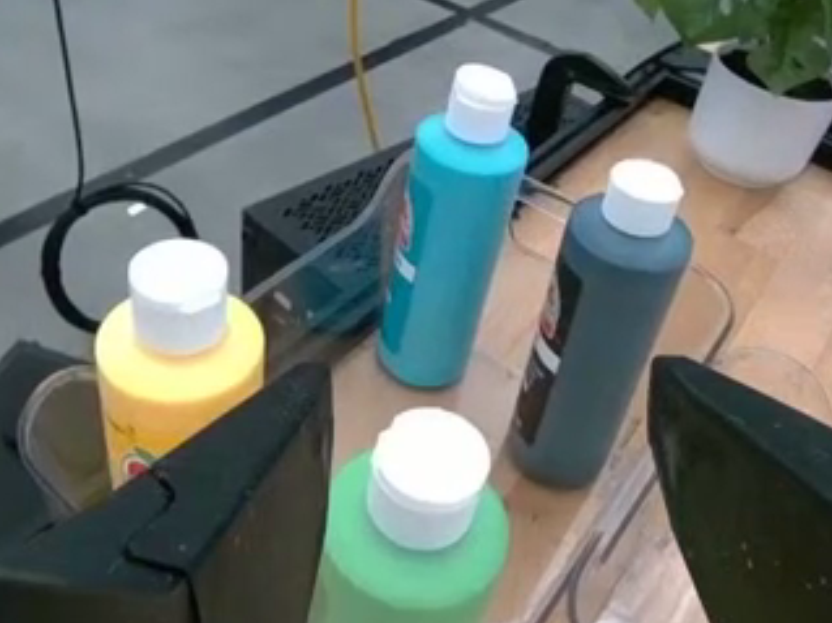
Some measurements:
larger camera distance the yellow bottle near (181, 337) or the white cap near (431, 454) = The yellow bottle.
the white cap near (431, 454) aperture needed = 26 millimetres.
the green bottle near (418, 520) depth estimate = 194 millimetres.
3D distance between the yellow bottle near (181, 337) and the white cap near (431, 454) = 81 millimetres.
